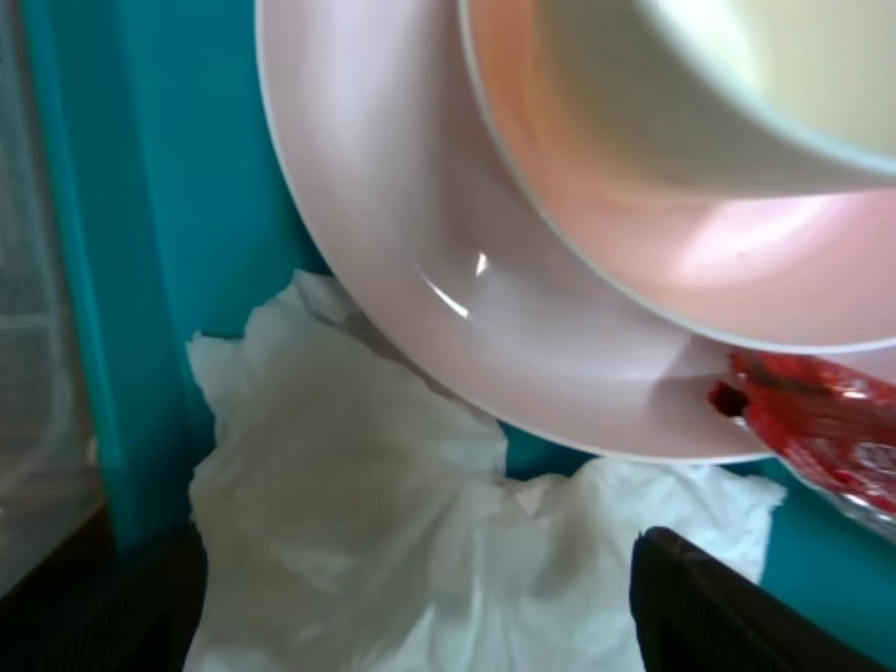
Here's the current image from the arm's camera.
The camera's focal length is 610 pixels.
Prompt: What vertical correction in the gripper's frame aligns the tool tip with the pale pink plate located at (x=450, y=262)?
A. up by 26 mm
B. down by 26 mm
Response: A

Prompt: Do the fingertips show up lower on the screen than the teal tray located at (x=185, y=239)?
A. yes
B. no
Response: A

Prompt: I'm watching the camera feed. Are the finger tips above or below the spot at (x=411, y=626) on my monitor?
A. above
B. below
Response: A

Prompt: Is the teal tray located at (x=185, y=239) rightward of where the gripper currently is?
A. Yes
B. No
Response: B

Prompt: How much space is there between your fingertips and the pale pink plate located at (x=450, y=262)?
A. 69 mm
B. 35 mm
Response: A

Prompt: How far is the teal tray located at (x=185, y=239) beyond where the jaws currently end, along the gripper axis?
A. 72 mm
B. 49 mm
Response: A

